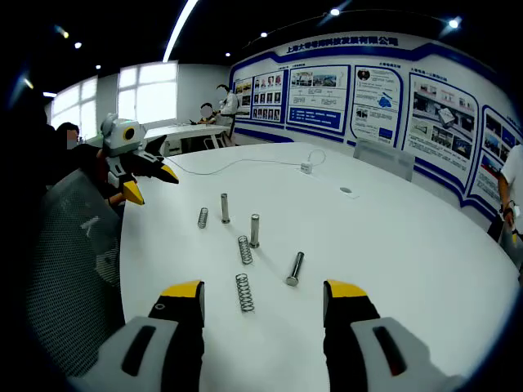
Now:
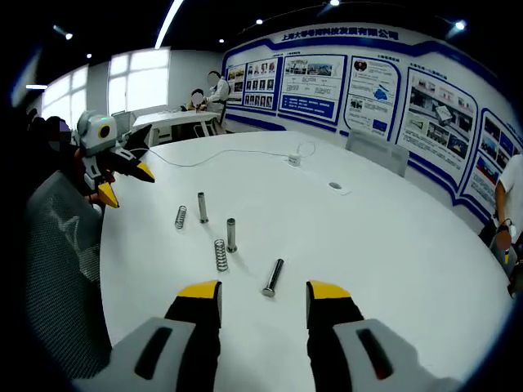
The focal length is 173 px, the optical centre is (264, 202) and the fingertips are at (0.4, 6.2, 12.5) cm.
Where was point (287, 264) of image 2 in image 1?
[307, 257]
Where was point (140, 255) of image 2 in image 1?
[162, 252]
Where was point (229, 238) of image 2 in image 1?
[252, 235]
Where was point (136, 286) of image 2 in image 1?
[158, 280]
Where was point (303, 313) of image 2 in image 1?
[320, 311]
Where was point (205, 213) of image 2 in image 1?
[227, 214]
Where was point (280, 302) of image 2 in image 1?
[302, 291]
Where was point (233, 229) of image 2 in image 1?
[257, 224]
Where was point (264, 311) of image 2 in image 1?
[286, 301]
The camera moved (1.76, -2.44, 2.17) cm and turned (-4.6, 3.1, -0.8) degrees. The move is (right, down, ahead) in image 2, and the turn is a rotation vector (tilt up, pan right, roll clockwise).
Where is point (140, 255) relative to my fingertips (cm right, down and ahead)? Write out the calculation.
Match in image 1: (162, 252)
Lens distortion: too large to triangulate
Estimated depth ≈ 21.2 cm
Right of the camera ≈ -19.7 cm
Down from the camera ≈ 8.4 cm
Offset = (right, down, depth) - fingertips = (-19.7, 8.4, 21.2) - (0.4, 6.2, 12.5) = (-20.1, 2.2, 8.7) cm
Between the fingers? no
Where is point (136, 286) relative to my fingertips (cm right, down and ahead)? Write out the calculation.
Match in image 1: (158, 280)
Lens distortion: too large to triangulate
Estimated depth ≈ 16.9 cm
Right of the camera ≈ -17.7 cm
Down from the camera ≈ 11.6 cm
Offset = (right, down, depth) - fingertips = (-17.7, 11.6, 16.9) - (0.4, 6.2, 12.5) = (-18.1, 5.4, 4.4) cm
Between the fingers? no
